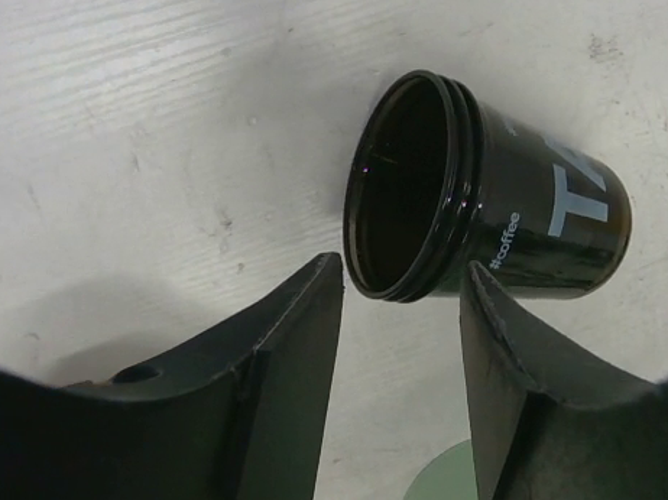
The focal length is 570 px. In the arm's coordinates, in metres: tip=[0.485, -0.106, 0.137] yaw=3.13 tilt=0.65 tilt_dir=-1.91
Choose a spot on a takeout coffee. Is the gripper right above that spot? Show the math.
Takeout coffee: pixel (496, 200)
Going straight down, the gripper lands at: (355, 187)
Error right in the picture ≈ 0.040 m
Error up in the picture ≈ 0.008 m, after correcting for the viewing angle (in raw pixels, the point is below the landing spot)
Picture right, in the arm's axes = (cos(yaw), sin(yaw)) = (cos(3.13), sin(3.13)) = (-1.000, 0.012)
Picture up, in the arm's axes = (-sin(yaw), cos(yaw)) = (-0.012, -1.000)
Move = error right · picture right + error up · picture up = 0.040 · (-1.000, 0.012) + 0.008 · (-0.012, -1.000) = (-0.040, -0.008) m
Goal = tip + move = (0.485, -0.106) + (-0.040, -0.008) = (0.445, -0.114) m
Length of the move = √((-0.040)² + (-0.008)²) = 0.041 m
Lined up (within 0.02 m)? 0.041 ≥ 0.02, so no
